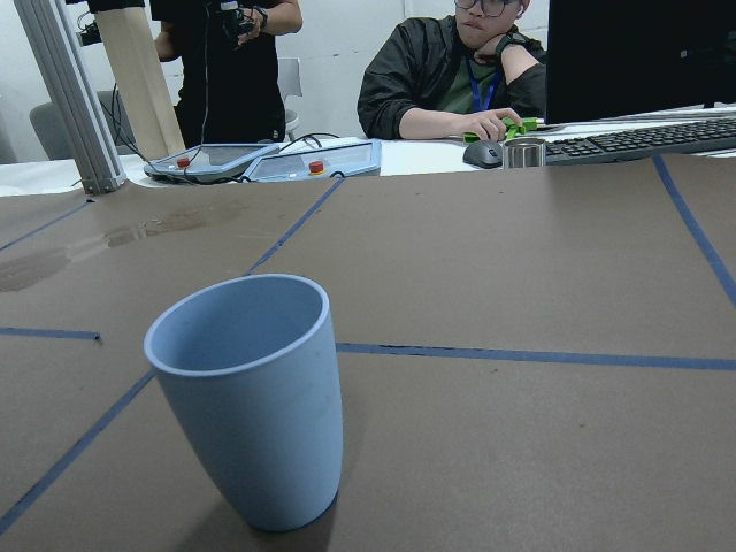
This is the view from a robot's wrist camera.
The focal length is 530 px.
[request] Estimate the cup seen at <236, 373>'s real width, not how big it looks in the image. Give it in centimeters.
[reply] That'd be about 6.8 centimeters.
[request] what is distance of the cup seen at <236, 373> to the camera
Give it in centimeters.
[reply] The depth is 19.3 centimeters.
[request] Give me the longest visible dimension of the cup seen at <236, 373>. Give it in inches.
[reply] I'd guess 4.7 inches.
